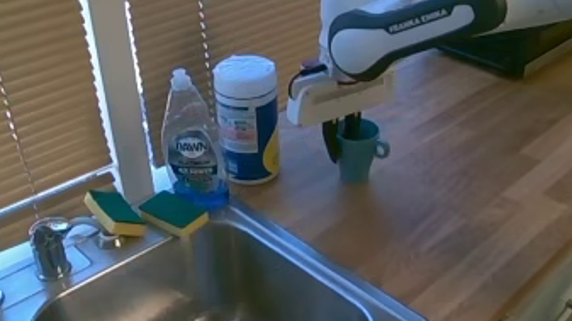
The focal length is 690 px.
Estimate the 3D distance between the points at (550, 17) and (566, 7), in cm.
2.6
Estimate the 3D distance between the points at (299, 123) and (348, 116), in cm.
11.1
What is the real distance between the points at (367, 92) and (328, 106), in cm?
7.7
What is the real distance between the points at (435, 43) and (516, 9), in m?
0.10
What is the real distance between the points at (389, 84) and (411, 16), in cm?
29.6
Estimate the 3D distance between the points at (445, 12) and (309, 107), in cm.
31.1
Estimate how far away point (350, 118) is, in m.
1.15
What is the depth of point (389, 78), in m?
1.14
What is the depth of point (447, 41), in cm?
85.2
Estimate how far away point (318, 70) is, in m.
1.07
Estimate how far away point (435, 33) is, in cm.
85.3
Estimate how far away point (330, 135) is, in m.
1.15
